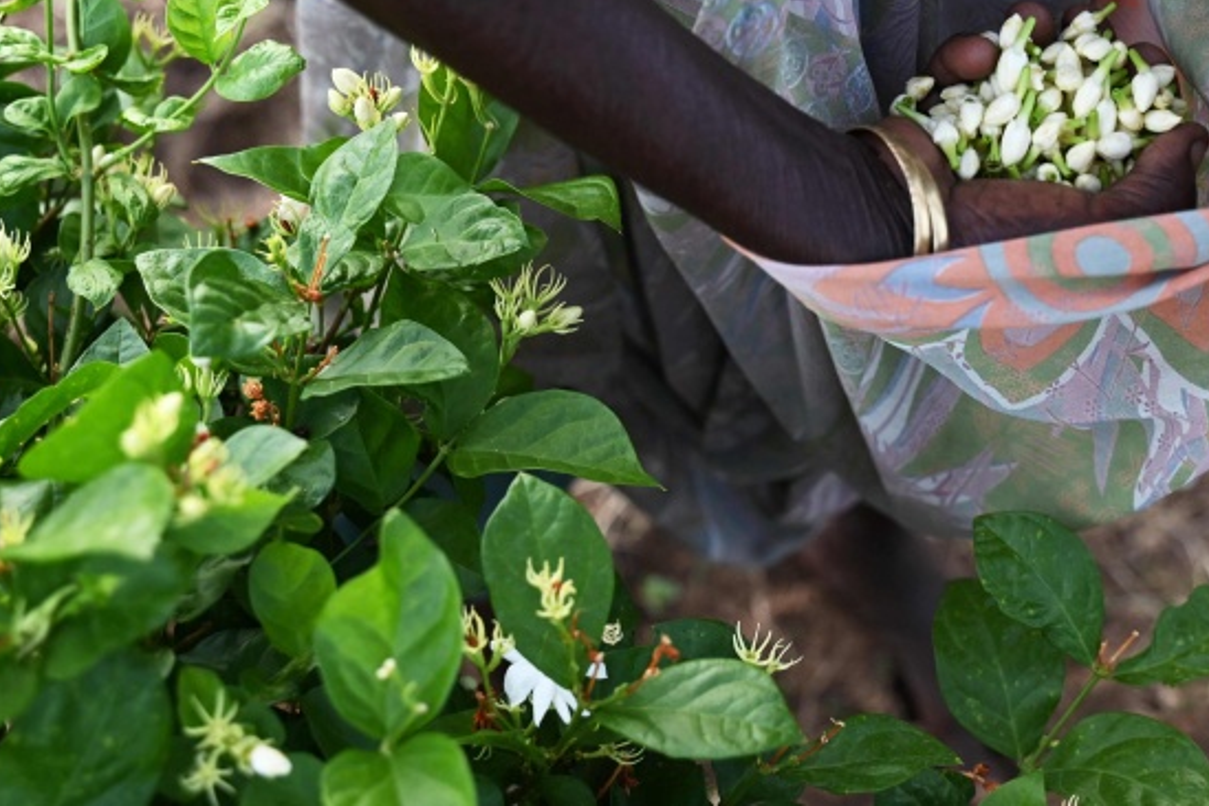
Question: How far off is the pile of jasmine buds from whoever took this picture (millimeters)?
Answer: 914

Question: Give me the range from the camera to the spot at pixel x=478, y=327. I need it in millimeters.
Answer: 814

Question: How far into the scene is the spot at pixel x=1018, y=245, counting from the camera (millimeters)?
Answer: 855

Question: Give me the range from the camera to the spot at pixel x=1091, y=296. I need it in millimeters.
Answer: 874

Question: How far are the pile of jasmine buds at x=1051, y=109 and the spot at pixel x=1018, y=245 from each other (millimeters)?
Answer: 77

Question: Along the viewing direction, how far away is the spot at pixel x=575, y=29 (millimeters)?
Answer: 791

